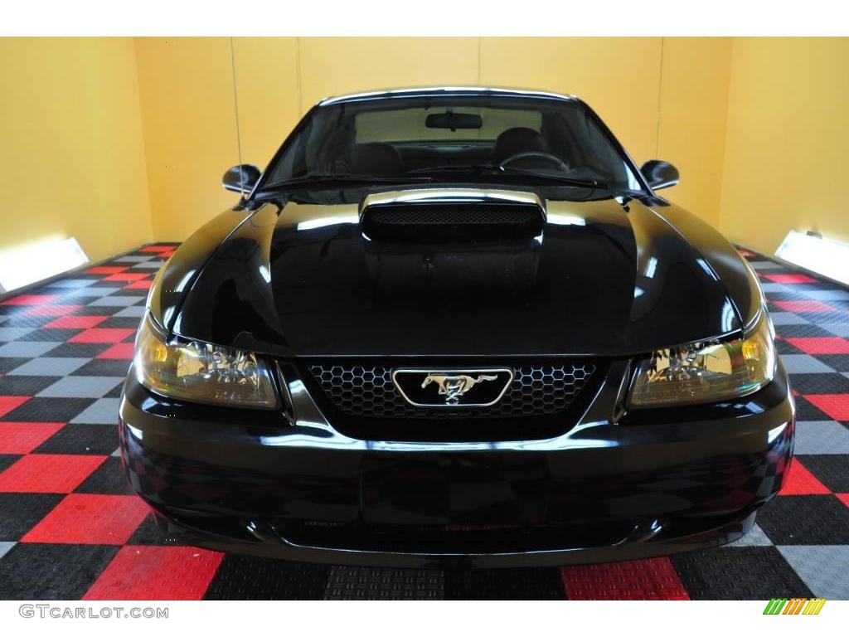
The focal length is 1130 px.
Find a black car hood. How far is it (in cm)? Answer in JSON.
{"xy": [457, 288], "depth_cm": 318.7}
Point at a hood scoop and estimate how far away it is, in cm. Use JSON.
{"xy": [451, 215], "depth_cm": 353.8}
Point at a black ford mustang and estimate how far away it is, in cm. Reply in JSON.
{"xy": [456, 348], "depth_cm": 298.9}
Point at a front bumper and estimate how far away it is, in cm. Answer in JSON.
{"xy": [461, 481], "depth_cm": 296.8}
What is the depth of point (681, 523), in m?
3.09
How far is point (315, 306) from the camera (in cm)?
315.1
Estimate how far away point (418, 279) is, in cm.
322.7
